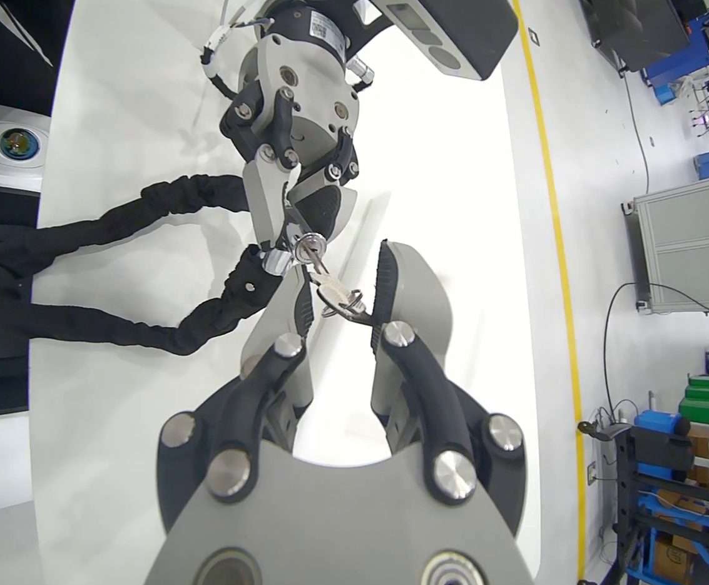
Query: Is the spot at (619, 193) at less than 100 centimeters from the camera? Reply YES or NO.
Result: NO
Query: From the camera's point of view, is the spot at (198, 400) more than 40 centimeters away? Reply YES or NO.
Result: NO
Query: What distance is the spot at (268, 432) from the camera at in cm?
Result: 7.4 centimeters
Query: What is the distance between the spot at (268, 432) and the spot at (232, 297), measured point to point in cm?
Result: 14.5 centimeters
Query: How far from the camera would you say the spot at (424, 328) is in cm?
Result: 9.5 centimeters
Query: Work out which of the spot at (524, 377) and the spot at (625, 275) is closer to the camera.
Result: The spot at (524, 377)
